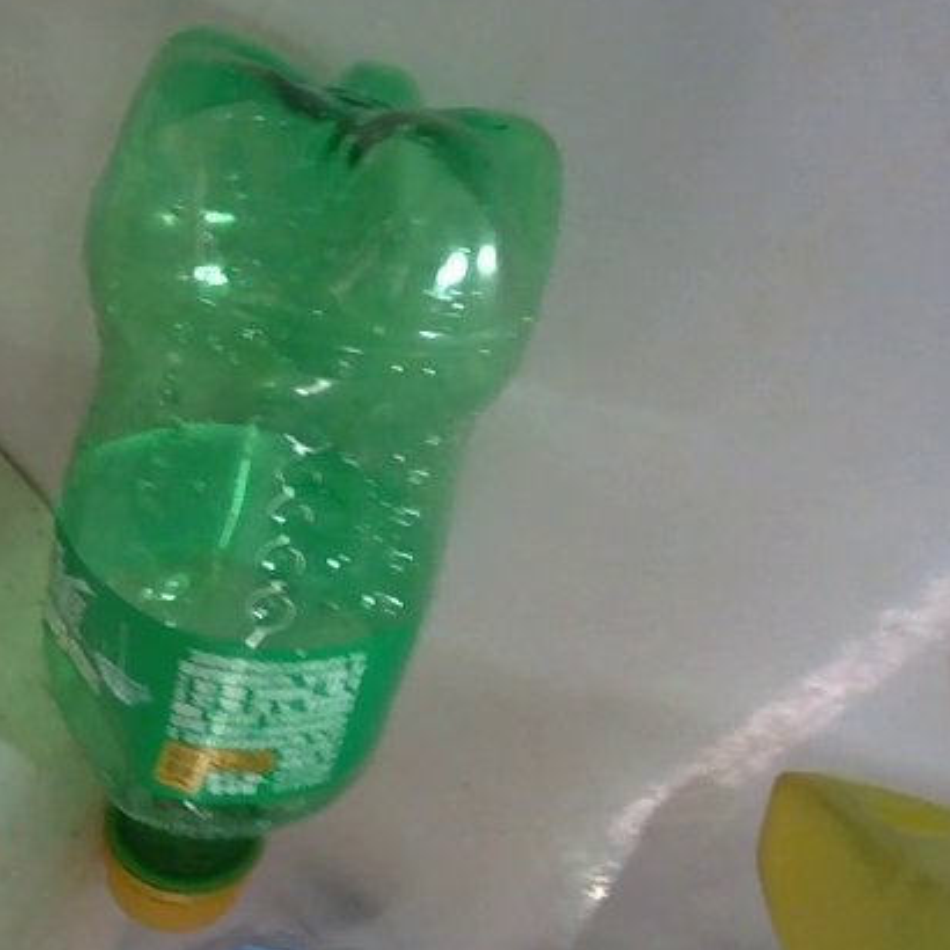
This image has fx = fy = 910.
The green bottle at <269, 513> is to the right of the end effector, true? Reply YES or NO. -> NO
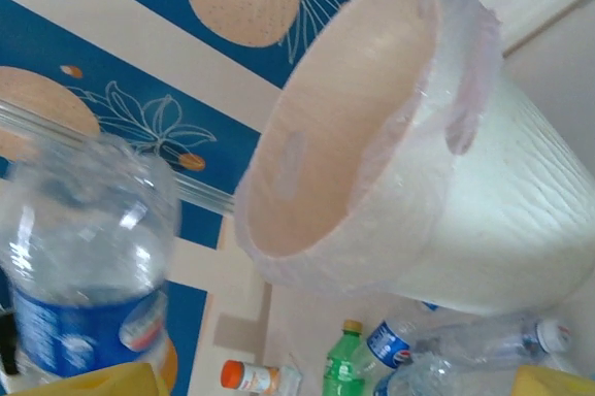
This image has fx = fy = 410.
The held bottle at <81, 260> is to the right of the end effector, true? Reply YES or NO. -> NO
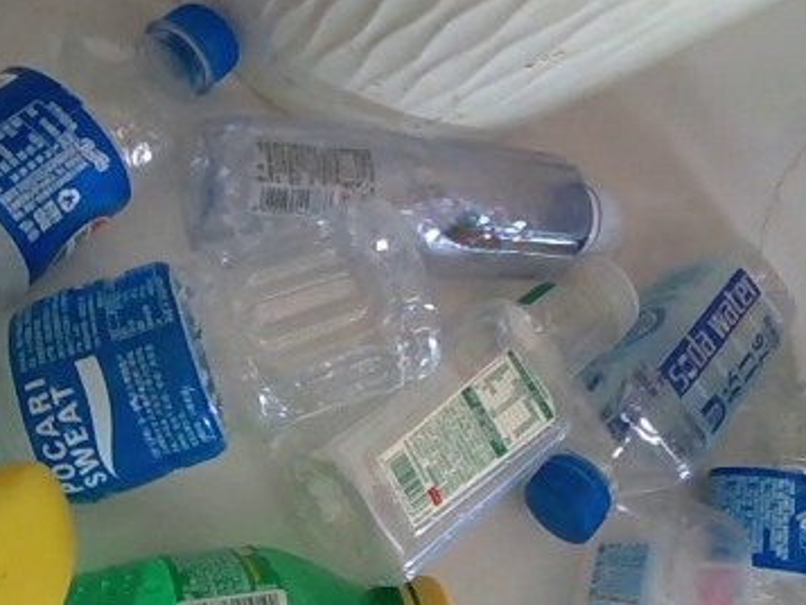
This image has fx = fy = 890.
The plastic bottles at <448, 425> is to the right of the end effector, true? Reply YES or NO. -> NO
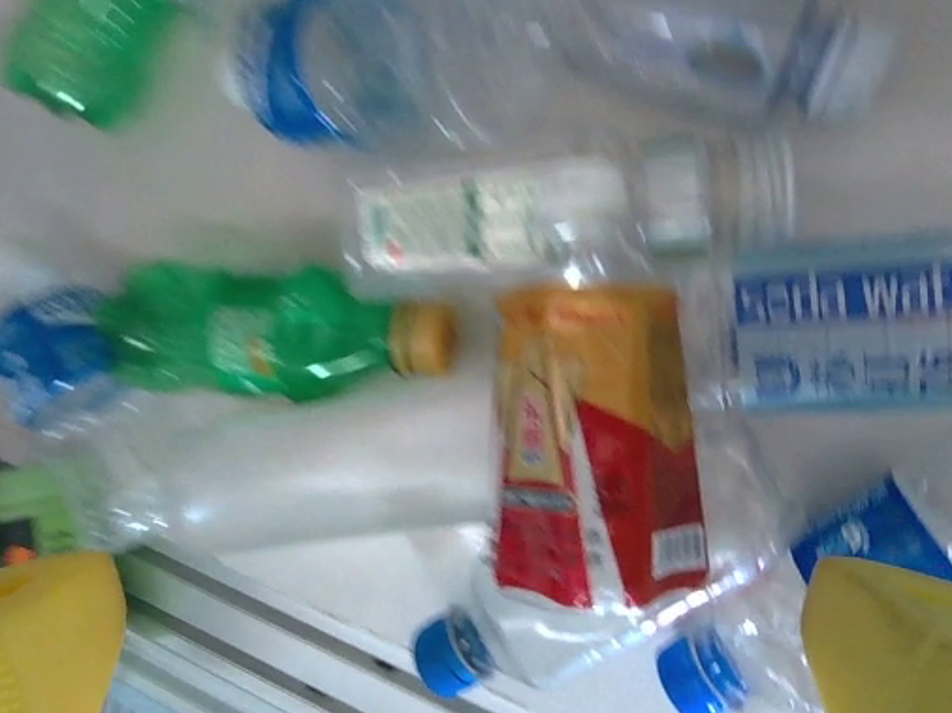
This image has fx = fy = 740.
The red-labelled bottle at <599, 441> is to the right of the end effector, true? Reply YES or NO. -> YES
